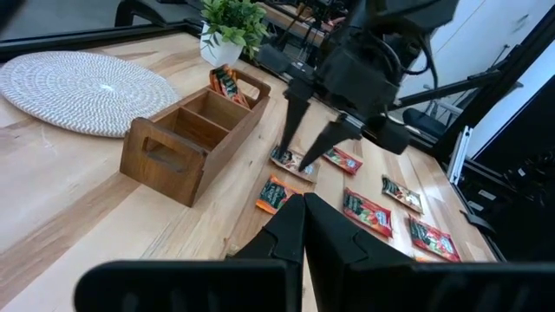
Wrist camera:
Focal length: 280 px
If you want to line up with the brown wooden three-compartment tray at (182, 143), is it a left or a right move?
left
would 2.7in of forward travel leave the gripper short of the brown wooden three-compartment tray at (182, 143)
yes
